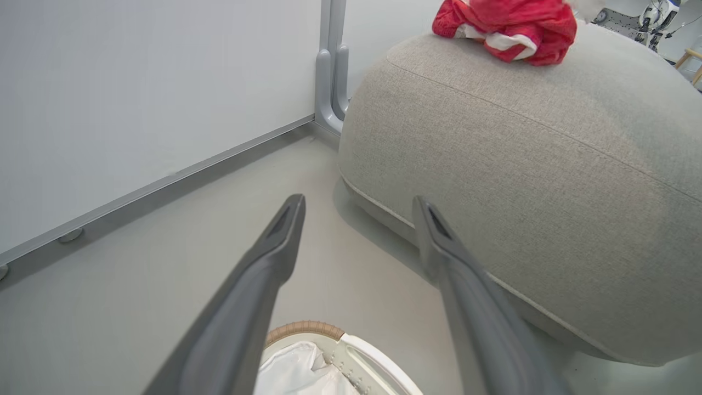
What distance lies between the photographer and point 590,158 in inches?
10.74

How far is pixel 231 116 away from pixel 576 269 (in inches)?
23.68

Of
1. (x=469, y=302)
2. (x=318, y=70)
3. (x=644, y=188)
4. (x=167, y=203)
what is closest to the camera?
(x=469, y=302)

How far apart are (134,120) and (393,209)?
429mm

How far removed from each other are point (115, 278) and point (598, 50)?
87.4 centimetres

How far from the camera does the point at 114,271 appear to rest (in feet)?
1.380

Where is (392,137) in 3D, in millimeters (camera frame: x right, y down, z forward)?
(58, -73, 379)

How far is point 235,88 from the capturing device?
504 mm

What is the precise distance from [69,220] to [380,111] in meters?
0.508

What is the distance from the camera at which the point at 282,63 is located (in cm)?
55.7

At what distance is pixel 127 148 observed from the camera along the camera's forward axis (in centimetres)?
41.0

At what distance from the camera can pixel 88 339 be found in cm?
34.8

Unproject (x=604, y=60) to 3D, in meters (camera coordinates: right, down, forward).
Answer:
(0.390, -0.198, 0.391)

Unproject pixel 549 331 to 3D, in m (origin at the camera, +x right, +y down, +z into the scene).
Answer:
(0.305, 0.220, 0.396)

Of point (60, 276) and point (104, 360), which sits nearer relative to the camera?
point (104, 360)

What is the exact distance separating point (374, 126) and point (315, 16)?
33.6cm

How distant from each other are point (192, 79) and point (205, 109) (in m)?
0.058

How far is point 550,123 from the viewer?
29.0 centimetres

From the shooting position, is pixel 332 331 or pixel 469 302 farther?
pixel 332 331

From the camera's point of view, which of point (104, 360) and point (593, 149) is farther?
point (104, 360)

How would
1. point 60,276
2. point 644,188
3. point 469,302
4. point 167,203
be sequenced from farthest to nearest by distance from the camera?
point 167,203
point 60,276
point 644,188
point 469,302

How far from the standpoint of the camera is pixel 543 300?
35.4cm

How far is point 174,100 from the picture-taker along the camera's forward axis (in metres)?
0.429
